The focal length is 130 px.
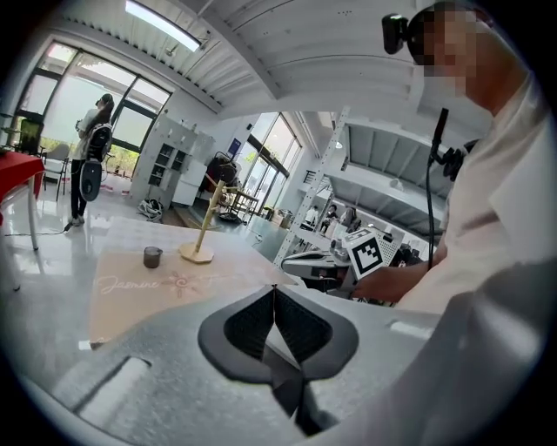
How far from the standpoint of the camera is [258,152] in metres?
4.507

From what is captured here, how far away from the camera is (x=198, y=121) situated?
242.8 cm

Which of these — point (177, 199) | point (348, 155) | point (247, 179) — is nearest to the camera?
point (348, 155)

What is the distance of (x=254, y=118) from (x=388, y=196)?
4.430 metres

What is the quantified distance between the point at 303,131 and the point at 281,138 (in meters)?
1.152

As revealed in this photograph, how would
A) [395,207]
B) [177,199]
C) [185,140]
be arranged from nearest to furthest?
[395,207] → [185,140] → [177,199]

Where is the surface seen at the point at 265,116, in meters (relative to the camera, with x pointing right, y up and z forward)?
(-0.407, 3.747, 3.930)

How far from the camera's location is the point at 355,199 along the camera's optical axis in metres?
1.042

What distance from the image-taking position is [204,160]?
8.779 feet

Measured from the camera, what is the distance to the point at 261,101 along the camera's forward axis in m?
1.868

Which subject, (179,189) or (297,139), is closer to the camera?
(179,189)

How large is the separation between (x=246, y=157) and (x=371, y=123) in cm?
430.7

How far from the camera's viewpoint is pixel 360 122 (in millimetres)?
676

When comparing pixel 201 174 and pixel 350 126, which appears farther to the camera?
pixel 201 174

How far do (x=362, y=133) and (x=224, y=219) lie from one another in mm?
3068

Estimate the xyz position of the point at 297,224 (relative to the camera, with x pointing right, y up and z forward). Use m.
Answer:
(0.128, -0.016, 0.806)

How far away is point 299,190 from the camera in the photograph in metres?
7.140

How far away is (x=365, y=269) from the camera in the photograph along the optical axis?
0.195 m

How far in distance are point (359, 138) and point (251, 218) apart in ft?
12.564

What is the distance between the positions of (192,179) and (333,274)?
321.3cm

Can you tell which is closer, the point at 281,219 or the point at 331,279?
the point at 331,279

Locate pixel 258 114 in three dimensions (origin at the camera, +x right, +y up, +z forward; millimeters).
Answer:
(-563, 3440, 3516)

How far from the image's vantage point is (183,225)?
6.922 ft
